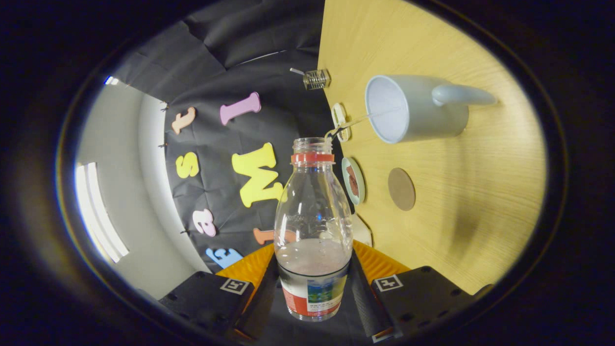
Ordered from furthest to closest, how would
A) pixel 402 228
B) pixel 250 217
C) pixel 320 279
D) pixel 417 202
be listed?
pixel 250 217, pixel 402 228, pixel 417 202, pixel 320 279

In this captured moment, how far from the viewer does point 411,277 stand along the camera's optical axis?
0.057 m

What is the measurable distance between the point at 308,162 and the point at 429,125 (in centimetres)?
11.1

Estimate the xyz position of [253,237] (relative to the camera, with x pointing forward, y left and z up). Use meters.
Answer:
(0.912, 0.353, -0.470)

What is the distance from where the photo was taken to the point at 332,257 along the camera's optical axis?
9.3cm

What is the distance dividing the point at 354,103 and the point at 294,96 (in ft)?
1.593

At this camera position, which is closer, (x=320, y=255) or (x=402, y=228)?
(x=320, y=255)

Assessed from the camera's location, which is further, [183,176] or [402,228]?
[183,176]

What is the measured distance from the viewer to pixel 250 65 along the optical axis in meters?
0.777

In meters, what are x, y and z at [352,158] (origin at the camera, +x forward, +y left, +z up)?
(0.593, -0.171, 0.064)

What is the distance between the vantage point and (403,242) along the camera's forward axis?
305 mm

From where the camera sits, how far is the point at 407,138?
0.117 meters

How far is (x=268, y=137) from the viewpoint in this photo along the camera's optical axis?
832 millimetres

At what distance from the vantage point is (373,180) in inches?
17.57

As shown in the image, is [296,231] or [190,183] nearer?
[296,231]

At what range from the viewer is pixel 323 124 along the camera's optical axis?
2.593 feet

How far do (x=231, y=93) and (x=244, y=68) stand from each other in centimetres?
22.7

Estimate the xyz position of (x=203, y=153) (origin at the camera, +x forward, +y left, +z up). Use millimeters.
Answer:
(893, 689, 153)

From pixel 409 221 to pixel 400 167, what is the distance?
0.133m

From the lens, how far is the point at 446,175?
0.159 m

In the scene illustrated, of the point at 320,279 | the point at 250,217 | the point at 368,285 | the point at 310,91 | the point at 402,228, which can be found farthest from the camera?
the point at 250,217

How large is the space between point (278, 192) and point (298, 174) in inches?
30.54

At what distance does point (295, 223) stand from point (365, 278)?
0.202ft
